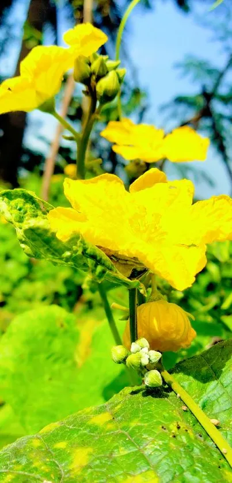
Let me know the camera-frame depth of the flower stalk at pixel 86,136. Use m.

Somewhere near 0.419 m.

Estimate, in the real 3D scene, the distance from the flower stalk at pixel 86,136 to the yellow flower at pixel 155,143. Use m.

They're about 0.098 m apart.

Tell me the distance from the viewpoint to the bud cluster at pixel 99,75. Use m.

Estimated at 0.413 m.

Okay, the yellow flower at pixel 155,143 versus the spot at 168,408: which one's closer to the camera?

The spot at 168,408.

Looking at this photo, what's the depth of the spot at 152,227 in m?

Roughly 0.354 m.

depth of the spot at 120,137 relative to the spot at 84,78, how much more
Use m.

0.078 m behind.

